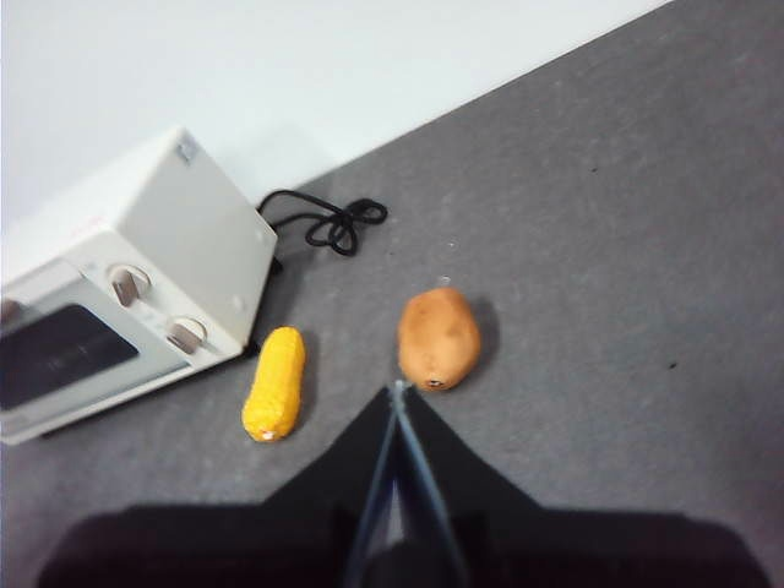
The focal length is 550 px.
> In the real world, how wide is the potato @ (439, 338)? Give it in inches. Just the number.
2.5
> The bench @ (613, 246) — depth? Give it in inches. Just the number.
17.9
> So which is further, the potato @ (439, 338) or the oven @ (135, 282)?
oven
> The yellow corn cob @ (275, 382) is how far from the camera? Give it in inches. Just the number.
19.2
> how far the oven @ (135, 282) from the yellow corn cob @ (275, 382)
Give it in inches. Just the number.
6.1
